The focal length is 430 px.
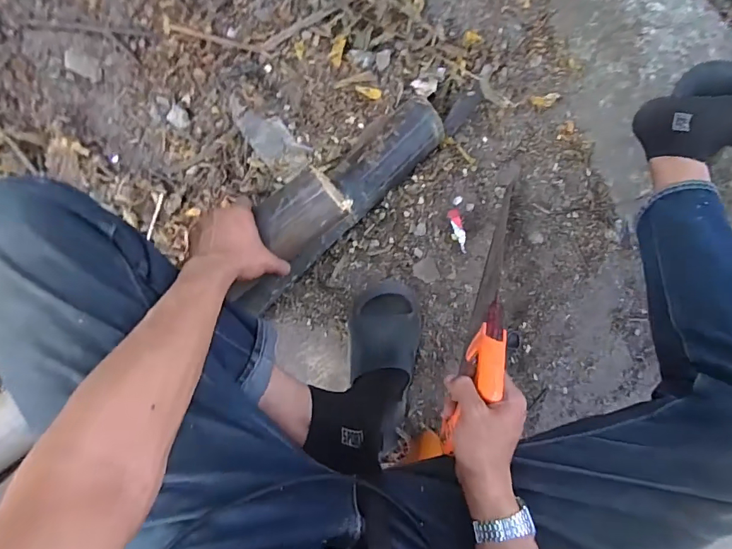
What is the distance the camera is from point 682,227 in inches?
22.03

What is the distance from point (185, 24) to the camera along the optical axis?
711 mm

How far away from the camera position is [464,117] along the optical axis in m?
0.78

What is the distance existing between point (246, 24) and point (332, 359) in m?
0.57

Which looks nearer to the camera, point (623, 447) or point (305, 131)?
point (623, 447)

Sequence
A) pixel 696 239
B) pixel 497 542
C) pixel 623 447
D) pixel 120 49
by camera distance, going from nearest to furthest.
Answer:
pixel 497 542
pixel 623 447
pixel 696 239
pixel 120 49

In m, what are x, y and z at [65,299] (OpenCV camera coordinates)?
(-0.271, 0.023, 0.427)

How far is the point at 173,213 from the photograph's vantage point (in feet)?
2.39

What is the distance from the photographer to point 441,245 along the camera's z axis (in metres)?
0.77

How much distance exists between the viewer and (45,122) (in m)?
0.69

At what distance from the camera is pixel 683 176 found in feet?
2.00

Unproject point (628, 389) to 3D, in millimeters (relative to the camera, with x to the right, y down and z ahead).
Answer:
(482, 212, 750)

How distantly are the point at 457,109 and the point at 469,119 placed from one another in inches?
1.44

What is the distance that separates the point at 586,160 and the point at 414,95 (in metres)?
0.35

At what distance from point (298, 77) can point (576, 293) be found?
621 mm

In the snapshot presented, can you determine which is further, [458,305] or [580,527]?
[458,305]

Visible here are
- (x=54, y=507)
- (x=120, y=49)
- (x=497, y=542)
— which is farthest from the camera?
(x=120, y=49)

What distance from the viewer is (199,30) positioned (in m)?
0.71

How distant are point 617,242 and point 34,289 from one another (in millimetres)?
863

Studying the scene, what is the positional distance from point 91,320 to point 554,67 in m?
0.83

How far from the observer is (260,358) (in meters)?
0.56

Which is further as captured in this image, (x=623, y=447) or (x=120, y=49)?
(x=120, y=49)

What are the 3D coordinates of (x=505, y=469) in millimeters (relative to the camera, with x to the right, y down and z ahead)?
(136, 188, 406)
